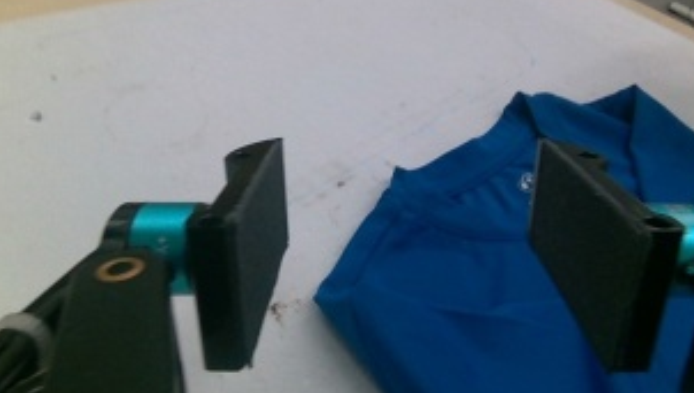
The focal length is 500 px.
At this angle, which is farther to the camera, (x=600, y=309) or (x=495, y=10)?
(x=495, y=10)

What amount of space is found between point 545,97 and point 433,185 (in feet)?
0.368

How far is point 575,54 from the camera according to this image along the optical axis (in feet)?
1.302

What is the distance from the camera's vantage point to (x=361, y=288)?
185 millimetres

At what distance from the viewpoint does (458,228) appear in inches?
9.16

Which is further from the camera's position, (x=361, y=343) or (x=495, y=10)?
(x=495, y=10)

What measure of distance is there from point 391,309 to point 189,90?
172 millimetres

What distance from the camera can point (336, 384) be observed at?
17.9cm

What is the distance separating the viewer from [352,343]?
0.180 m

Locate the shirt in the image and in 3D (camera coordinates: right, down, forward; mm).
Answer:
[476, 320], at (53, 50, 203)

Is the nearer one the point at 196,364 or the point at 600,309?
the point at 600,309

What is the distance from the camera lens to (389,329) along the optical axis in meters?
0.175

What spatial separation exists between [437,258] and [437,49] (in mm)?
195

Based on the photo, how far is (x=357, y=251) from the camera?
8.46 inches

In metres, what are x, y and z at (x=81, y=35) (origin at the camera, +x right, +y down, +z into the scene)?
(-0.158, -0.096, 0.297)

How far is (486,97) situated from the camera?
32.6 centimetres

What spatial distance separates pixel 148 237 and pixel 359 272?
0.446ft

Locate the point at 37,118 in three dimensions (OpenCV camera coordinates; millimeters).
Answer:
(-150, -38, 245)
